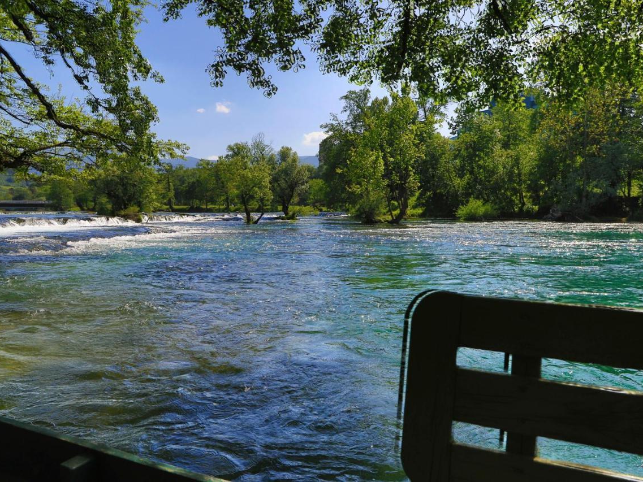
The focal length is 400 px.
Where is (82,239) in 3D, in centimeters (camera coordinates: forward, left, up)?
(2527, 1515, 8)

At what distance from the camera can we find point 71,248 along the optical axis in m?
22.2

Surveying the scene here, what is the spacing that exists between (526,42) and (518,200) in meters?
47.6

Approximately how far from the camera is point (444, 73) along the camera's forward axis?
10851mm

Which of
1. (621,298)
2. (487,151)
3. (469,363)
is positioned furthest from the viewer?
(487,151)

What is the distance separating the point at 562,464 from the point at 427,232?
1179 inches

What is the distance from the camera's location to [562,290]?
34.3ft

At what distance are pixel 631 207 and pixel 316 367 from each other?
53413mm

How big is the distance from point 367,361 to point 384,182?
117 ft

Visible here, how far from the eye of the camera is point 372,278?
12872mm

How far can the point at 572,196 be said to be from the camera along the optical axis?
43468 millimetres

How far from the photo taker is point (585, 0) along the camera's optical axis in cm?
1014

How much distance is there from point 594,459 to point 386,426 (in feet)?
6.40

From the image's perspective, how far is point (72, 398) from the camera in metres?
4.69

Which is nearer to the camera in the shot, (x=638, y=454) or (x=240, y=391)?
(x=638, y=454)

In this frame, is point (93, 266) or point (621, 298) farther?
point (93, 266)

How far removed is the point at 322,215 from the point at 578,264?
62088mm

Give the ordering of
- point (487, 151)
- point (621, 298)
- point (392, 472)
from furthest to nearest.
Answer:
point (487, 151) > point (621, 298) > point (392, 472)

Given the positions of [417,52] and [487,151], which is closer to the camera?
[417,52]

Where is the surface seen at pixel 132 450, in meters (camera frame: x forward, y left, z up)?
(3.69, 1.76, -1.95)

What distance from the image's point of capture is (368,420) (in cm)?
438

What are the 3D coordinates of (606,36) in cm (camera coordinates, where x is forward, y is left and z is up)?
(1014, -729, 523)

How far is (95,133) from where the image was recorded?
55.1 feet
